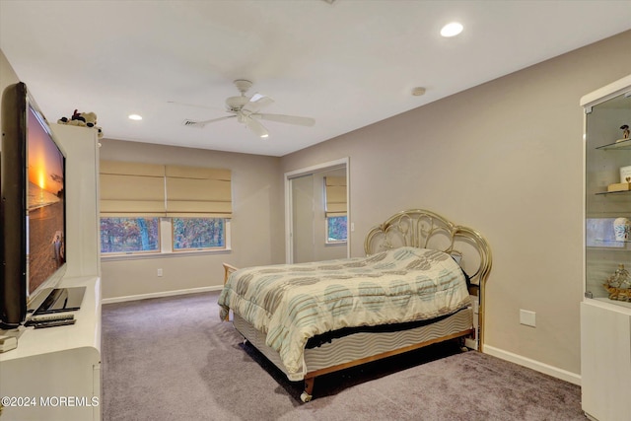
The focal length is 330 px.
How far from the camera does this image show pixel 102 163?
16.0 feet

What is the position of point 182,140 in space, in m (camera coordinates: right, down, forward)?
(-2.00, -1.06, 5.06)

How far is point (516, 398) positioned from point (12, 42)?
411 cm

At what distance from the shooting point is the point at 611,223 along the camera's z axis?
2029mm

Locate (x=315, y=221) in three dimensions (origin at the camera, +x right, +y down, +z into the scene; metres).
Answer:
(-0.01, 0.19, 5.83)

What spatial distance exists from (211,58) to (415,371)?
9.44 ft

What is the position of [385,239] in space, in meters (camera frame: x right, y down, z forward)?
(0.86, 0.35, 4.14)

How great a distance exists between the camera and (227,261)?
5.82 m

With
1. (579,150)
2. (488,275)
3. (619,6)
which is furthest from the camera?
(488,275)

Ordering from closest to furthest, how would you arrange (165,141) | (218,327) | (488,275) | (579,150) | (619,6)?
(619,6) → (579,150) → (488,275) → (218,327) → (165,141)

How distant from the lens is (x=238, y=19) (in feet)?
6.62

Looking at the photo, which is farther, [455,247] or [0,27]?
[455,247]

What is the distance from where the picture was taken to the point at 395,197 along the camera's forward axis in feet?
13.1

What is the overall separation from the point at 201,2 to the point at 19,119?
1.29 meters

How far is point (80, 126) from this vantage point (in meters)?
2.27

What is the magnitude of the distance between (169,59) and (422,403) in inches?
118

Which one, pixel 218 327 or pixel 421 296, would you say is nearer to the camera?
pixel 421 296

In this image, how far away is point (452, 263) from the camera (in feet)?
9.95

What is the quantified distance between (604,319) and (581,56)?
6.03 ft

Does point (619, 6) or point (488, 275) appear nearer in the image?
point (619, 6)

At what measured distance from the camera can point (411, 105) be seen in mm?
3646

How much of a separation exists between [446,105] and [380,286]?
2018 millimetres

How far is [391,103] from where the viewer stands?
3.54 metres
